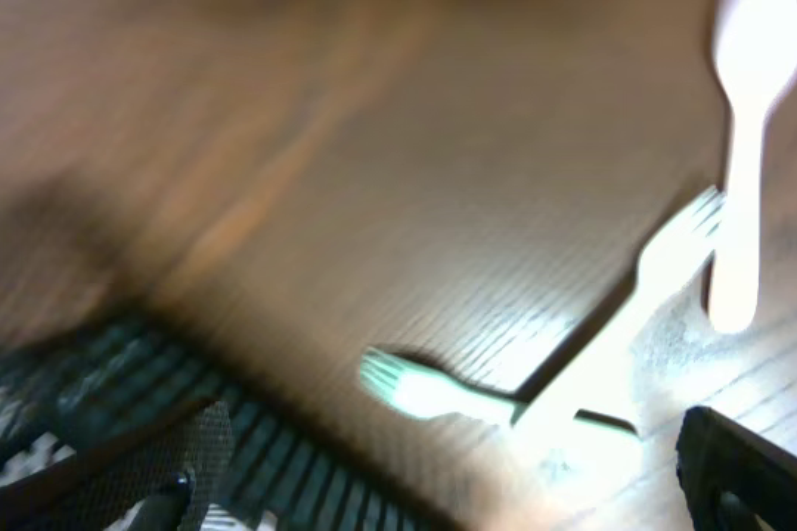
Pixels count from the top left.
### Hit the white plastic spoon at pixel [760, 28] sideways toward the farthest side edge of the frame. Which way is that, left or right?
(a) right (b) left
b

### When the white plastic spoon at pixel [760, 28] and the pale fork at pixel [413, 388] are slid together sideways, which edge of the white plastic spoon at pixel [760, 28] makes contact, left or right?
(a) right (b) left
b

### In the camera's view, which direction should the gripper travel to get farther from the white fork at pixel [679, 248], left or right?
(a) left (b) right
a

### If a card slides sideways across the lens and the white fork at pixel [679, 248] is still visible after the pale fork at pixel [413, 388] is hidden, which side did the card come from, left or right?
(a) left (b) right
a

